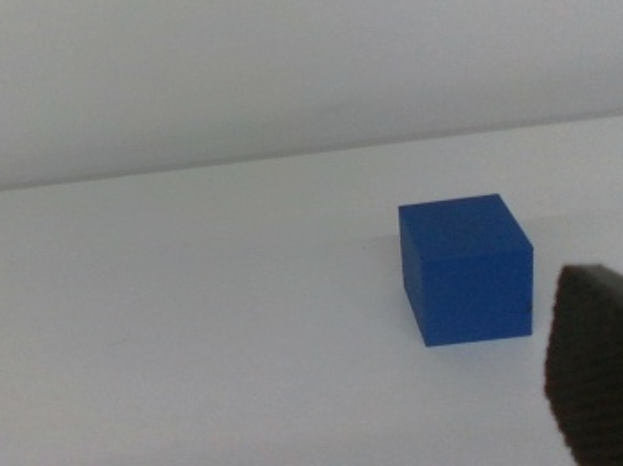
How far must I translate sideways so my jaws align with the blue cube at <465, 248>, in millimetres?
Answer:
115 mm right.
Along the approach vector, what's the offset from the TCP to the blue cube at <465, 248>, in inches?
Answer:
9.0 in.
